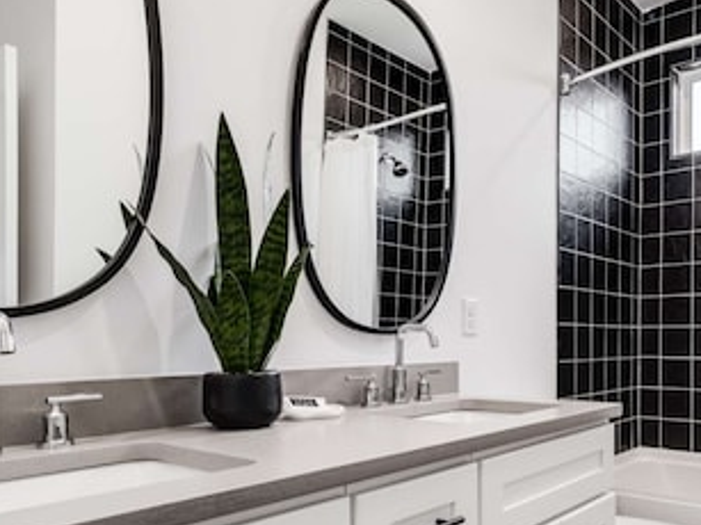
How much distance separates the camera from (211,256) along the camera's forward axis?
57.1 inches

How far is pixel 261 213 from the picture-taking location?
1.53 meters

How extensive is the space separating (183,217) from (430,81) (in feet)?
2.94

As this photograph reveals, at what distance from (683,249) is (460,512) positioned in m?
2.18

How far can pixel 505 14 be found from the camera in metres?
2.27

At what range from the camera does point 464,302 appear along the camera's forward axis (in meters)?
2.02

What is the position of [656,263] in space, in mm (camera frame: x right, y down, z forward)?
(1394, 1, 2865)

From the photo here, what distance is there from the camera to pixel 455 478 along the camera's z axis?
1084 millimetres

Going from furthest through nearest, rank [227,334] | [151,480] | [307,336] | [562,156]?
[562,156] > [307,336] > [227,334] > [151,480]

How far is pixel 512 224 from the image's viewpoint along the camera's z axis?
222 cm

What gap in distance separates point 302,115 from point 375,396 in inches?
27.4

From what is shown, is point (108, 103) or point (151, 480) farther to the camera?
point (108, 103)

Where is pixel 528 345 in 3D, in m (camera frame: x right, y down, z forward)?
(0.62, 0.29, 2.22)

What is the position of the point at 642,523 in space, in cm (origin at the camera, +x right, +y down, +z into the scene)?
(94, 84, 196)

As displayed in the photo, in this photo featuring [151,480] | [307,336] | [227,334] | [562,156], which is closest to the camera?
[151,480]

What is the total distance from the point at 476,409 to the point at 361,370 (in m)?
0.35

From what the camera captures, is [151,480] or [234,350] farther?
[234,350]

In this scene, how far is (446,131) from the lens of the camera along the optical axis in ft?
6.57

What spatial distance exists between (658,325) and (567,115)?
1054 millimetres

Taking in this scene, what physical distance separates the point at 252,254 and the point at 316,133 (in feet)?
1.26

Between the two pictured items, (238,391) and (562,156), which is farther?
(562,156)

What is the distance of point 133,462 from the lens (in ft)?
3.72

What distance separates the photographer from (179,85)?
1.43 metres
